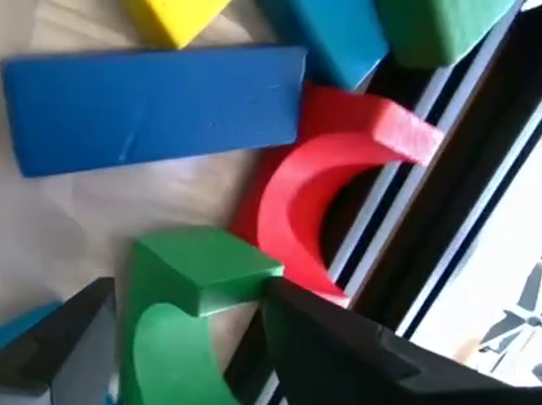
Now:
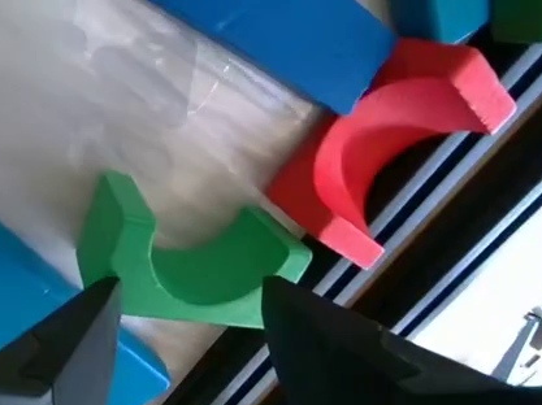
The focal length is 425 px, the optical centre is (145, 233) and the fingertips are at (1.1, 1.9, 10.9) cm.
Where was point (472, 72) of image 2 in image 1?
[388, 121]
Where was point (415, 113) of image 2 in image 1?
[346, 156]
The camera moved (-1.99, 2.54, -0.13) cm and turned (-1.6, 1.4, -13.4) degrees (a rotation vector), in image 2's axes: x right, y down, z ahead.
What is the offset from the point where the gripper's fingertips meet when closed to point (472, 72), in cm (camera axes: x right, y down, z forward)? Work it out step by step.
Match in image 1: (388, 121)
Lens distortion: small
Corrected for the turn = (388, 121) rotated by (1.6, -1.4, 13.4) degrees = (396, 168)
Shift in y = 168 - 72 = 96 px
Pixels from centre = 168 - 233 = -65 px
Depth = (focal length * move down - pixels from centre * move ahead) / shift = (425 * 2.54 - (-65) * (-0.13)) / 96 = (1079.5 - 8.45) / 96 = 1071.05 / 96 = 11.2 cm
Right of the camera ~ 8.8 cm
Down from the camera ~ -4.3 cm
From the fingertips = (right, down, depth) - fingertips = (8.8, -4.3, 11.2) - (1.1, 1.9, 10.9) = (7.7, -6.2, 0.3) cm
Is that point where the fingertips would close? no
